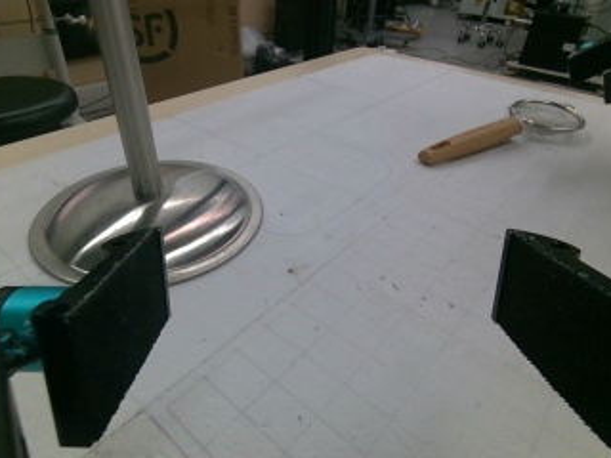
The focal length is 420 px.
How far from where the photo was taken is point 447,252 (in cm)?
26.7

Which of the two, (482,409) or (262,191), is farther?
(262,191)

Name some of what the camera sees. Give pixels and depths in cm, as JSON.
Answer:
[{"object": "light wooden handle", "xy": [497, 130], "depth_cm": 39.3}]

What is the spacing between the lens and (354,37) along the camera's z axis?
304.9 centimetres

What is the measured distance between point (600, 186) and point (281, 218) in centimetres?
27.7

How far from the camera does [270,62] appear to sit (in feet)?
7.157

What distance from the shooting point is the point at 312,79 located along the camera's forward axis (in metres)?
0.570

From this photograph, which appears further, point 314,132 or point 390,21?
point 390,21

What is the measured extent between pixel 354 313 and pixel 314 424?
2.58 inches

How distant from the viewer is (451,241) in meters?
0.277

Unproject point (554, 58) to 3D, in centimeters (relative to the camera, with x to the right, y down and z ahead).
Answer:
(132.9, -91.4, 224.9)

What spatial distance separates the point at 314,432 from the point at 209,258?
118 mm

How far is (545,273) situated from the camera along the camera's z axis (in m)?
0.088

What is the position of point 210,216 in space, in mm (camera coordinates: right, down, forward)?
(-62, -8, 271)

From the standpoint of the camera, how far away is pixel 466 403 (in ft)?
0.592

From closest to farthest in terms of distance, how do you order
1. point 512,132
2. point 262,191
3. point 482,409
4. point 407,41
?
point 482,409 → point 262,191 → point 512,132 → point 407,41

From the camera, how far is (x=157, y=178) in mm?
265

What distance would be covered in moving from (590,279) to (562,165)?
366mm
